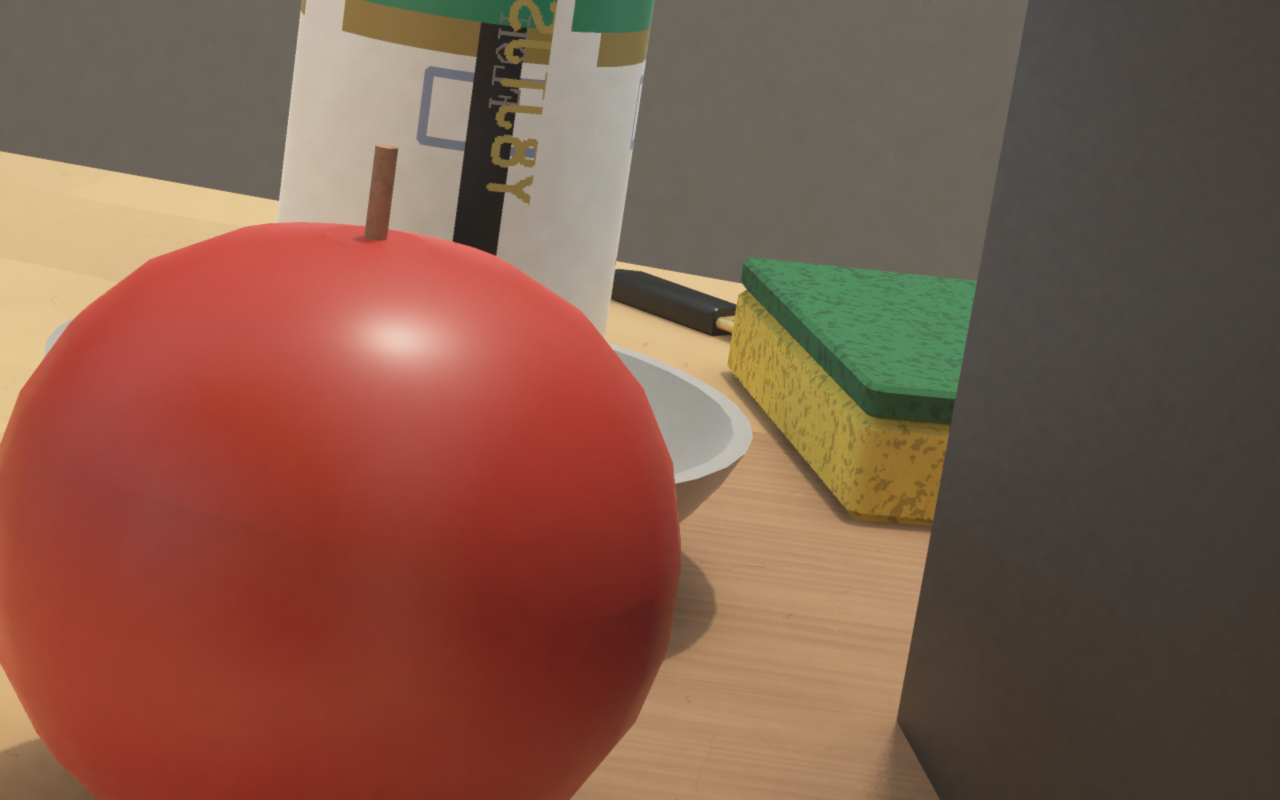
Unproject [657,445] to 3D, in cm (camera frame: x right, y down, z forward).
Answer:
(0.2, 0.5, 28.7)

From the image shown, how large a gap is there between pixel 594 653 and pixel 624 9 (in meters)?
0.244

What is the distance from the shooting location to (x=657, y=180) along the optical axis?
9.220 ft

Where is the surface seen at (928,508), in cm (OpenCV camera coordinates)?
(5.1, 1.9, 45.9)

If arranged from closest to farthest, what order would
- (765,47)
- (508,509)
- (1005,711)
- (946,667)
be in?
(508,509) < (1005,711) < (946,667) < (765,47)

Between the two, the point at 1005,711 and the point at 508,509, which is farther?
the point at 1005,711

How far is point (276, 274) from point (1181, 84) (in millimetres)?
99

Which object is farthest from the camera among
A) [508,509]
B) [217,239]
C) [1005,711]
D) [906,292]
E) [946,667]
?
[906,292]

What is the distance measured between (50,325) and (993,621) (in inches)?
9.59

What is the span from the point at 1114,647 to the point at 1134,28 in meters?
0.071

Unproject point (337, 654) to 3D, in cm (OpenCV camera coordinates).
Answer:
(-3.0, 2.5, 25.7)

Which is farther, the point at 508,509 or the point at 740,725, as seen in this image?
the point at 740,725

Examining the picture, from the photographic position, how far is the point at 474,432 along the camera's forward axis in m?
0.263

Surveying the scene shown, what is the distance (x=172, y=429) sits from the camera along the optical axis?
0.261 metres

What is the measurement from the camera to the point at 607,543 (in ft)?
0.888

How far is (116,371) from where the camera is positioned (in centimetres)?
26.7

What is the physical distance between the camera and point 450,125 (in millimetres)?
484

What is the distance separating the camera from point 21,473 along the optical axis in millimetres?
273

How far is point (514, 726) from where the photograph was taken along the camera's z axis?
0.875ft

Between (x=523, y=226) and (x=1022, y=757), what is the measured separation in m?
0.209

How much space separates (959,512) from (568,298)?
170 mm

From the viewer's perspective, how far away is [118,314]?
0.275m

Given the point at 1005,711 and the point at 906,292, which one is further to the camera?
the point at 906,292
